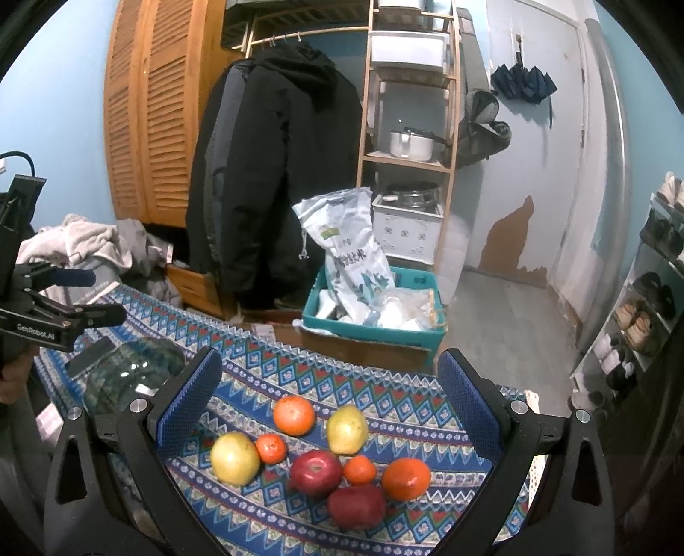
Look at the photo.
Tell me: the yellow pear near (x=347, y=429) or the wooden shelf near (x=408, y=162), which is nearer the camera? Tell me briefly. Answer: I'd say the yellow pear.
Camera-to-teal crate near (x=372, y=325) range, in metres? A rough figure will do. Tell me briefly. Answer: Around 0.64 m.
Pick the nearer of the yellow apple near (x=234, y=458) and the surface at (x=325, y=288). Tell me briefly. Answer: The yellow apple near (x=234, y=458) is closest.
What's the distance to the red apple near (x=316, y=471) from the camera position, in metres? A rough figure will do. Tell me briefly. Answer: Depth: 0.27 m.
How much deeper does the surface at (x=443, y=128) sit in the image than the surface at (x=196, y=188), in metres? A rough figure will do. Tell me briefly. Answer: The surface at (x=443, y=128) is 0.13 m farther back.
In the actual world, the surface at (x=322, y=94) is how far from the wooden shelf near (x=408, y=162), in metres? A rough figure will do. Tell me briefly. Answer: Roughly 0.36 m in a straight line.
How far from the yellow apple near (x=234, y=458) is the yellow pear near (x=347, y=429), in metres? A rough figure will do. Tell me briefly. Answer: I get 0.16 m.
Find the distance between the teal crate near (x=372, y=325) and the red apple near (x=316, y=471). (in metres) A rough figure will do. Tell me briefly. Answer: Around 0.41 m, point to point.
